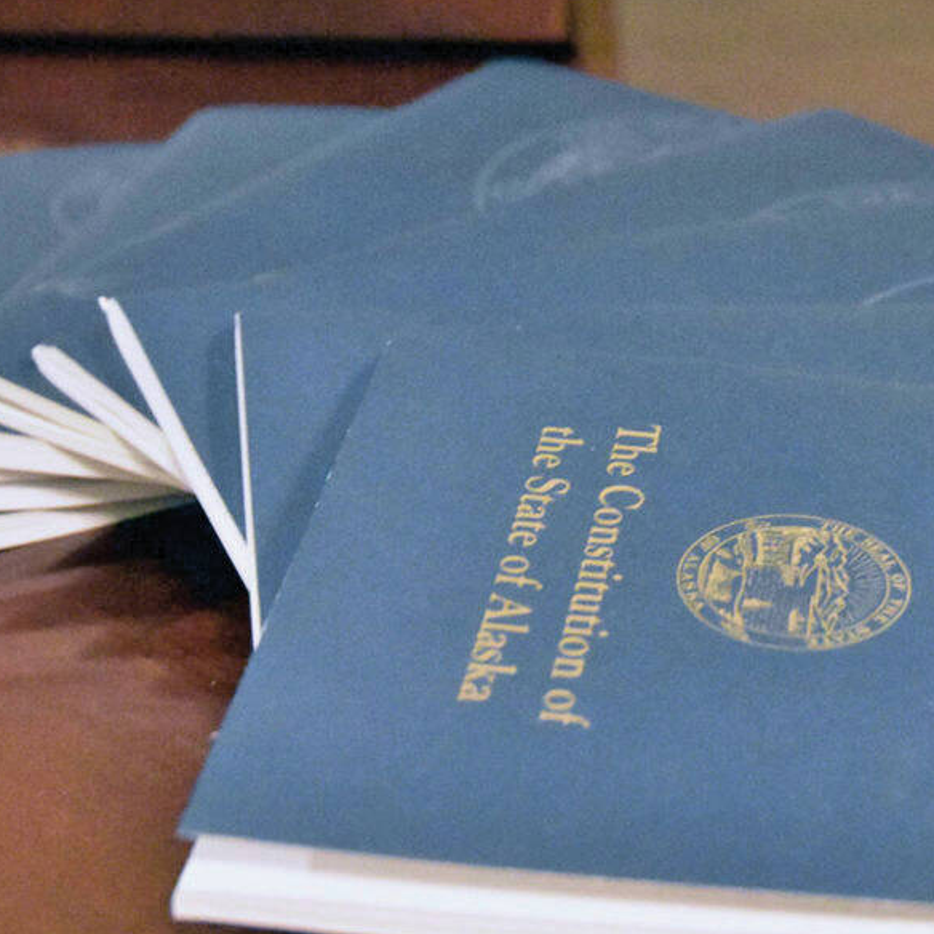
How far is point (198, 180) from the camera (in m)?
0.709
